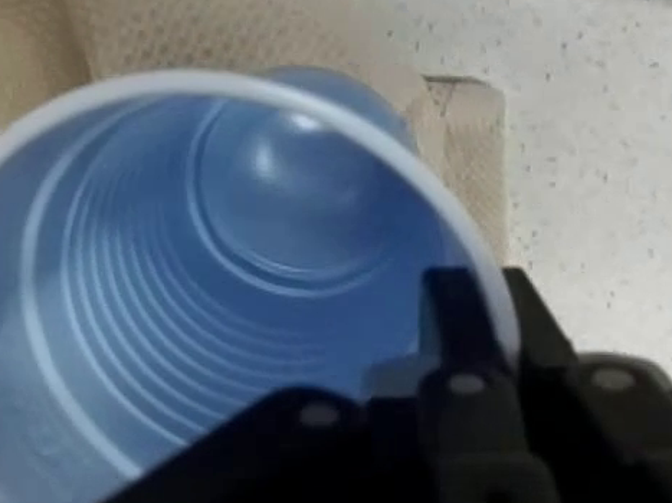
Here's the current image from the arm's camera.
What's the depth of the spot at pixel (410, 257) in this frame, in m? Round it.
about 0.25 m
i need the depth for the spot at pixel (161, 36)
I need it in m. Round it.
about 0.32 m
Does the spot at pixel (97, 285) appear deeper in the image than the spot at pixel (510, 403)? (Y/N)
Y
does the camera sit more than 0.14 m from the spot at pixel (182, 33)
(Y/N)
Y
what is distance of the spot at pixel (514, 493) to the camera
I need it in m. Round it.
about 0.10 m
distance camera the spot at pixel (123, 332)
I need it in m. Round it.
about 0.22 m
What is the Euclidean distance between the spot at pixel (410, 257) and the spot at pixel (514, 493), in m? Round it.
about 0.15 m
